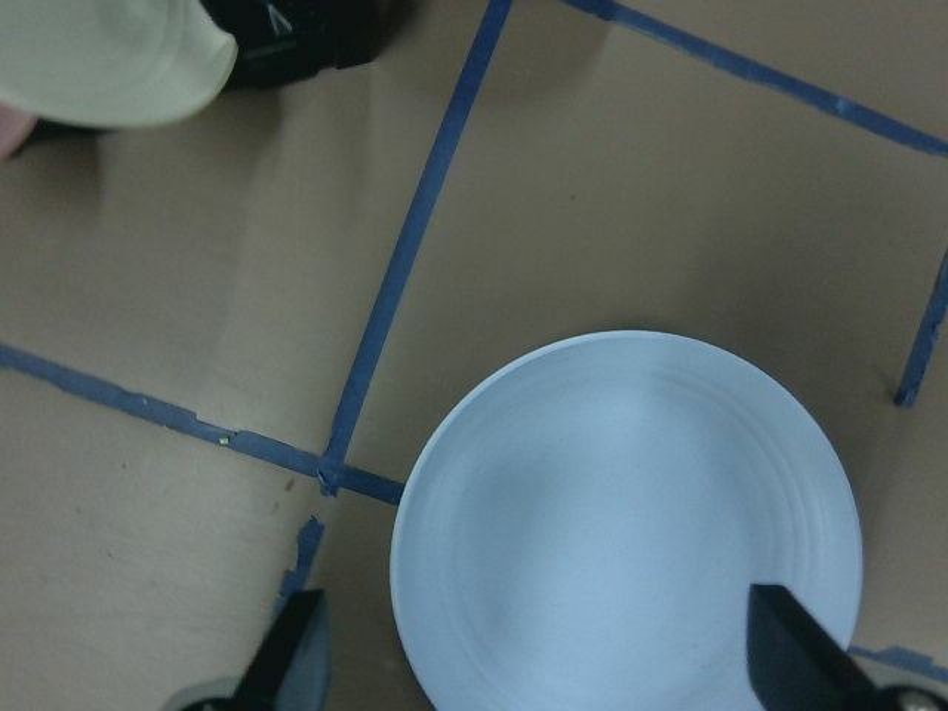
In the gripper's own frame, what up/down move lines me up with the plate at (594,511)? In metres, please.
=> Move 0.029 metres down.
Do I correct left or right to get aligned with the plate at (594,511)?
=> Right.
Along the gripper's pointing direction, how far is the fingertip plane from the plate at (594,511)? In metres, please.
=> 0.151 metres more.
